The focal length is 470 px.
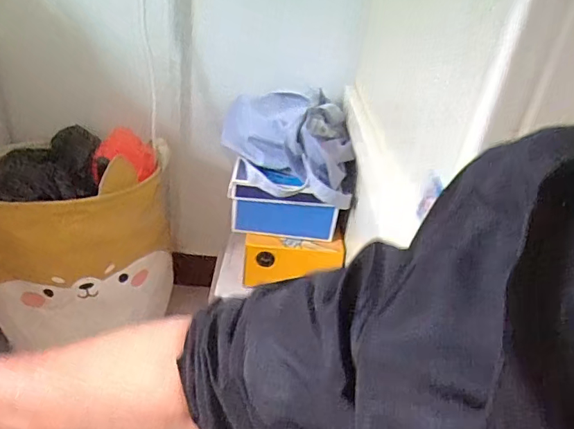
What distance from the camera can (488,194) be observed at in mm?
187

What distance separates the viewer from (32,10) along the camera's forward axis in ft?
3.219

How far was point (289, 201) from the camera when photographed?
80.8 cm

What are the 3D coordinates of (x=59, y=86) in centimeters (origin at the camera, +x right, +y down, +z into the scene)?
(-53.5, -30.0, 111.2)

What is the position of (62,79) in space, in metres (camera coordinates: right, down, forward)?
(-0.519, -0.311, 1.092)

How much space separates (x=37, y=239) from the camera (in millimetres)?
761

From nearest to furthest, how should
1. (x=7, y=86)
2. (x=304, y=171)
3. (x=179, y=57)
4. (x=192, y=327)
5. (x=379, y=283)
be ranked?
(x=379, y=283), (x=192, y=327), (x=304, y=171), (x=179, y=57), (x=7, y=86)

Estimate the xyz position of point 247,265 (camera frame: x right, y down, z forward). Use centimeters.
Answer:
(-6.9, 9.0, 84.0)

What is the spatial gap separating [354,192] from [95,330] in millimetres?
521

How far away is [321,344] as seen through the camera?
245 millimetres

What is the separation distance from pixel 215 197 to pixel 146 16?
42.8 centimetres

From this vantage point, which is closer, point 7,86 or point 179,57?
point 179,57

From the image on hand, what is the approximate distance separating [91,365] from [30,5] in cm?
92.0

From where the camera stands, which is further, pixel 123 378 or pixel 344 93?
pixel 344 93

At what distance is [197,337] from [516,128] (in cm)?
27.7

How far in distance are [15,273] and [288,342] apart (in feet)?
2.295

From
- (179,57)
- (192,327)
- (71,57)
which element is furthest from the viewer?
(71,57)

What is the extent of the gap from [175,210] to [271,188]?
426 mm

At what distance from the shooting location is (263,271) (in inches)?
33.25

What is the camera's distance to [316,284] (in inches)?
10.62

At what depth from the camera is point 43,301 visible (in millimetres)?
811

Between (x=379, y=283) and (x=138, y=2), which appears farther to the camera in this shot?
(x=138, y=2)

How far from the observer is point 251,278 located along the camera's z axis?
33.40 inches
